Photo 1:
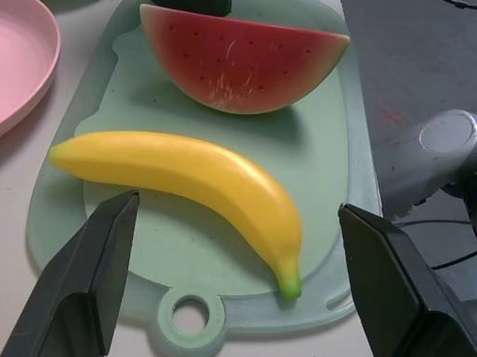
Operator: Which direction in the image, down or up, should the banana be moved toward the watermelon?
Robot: up
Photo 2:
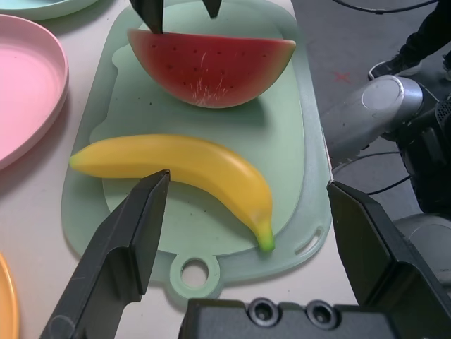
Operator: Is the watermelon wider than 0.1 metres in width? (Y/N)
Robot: N
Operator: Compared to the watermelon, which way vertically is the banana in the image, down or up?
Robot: down
